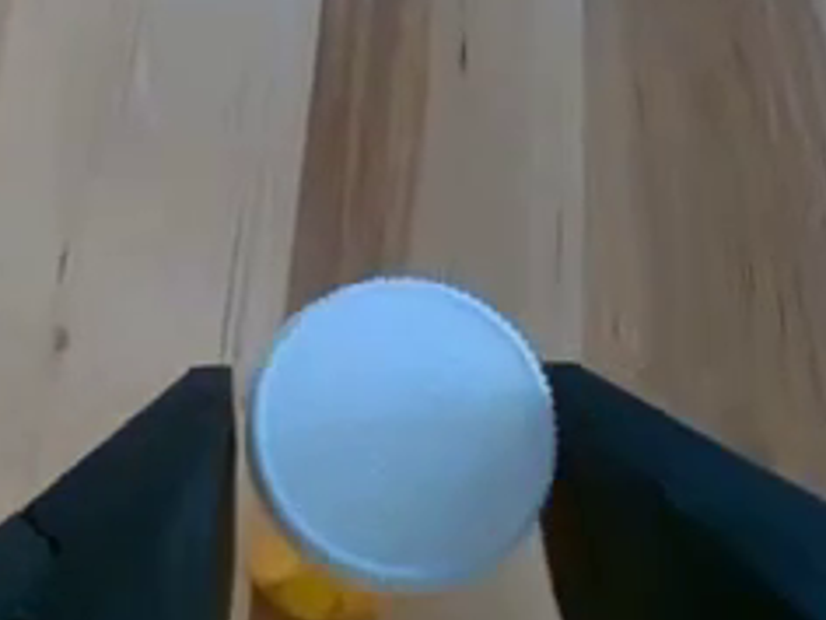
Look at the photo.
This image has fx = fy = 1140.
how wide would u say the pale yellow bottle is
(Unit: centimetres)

2.6cm.

